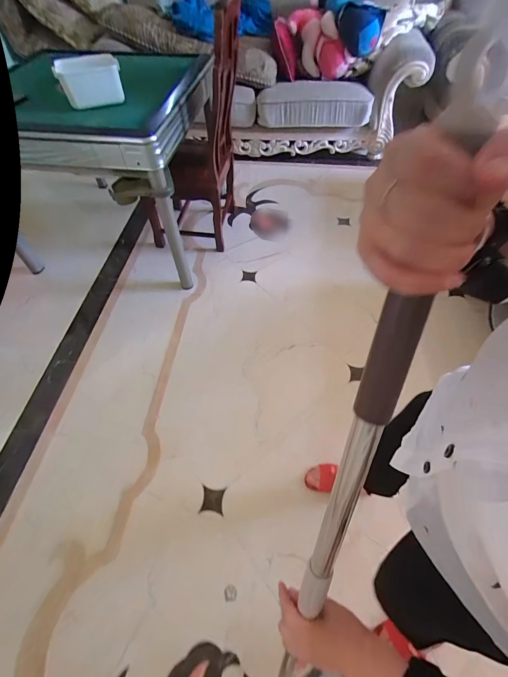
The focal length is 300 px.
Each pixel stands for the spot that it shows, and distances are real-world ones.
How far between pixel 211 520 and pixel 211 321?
0.92m

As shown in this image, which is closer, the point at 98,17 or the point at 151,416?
the point at 151,416

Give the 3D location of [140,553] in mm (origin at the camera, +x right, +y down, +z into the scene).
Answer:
(-361, 684, 951)

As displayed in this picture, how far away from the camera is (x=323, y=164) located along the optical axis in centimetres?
219.4

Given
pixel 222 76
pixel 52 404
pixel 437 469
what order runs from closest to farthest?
pixel 437 469 < pixel 222 76 < pixel 52 404

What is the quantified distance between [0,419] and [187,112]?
142.6 centimetres

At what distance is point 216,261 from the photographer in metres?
1.76

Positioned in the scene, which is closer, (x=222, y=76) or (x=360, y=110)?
(x=222, y=76)

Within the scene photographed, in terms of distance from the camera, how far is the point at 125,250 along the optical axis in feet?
5.57

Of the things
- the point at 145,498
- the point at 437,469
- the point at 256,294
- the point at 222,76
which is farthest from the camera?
the point at 256,294

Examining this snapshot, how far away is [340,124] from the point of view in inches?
76.96

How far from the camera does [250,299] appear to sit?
1.66 meters

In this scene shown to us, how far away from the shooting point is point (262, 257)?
185.1cm

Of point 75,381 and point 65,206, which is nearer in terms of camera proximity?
point 75,381

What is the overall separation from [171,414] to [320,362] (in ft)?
2.30

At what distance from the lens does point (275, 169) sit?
222.5cm

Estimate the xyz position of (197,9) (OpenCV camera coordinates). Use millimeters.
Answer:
(-326, -1895, 1722)

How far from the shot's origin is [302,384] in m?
1.30

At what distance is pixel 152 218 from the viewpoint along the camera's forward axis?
5.072ft

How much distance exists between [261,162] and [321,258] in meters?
0.92

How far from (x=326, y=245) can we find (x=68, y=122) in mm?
1435

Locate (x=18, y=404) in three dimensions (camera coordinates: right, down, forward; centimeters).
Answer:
(-97.3, 27.2, 123.5)

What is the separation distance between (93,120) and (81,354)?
921 mm
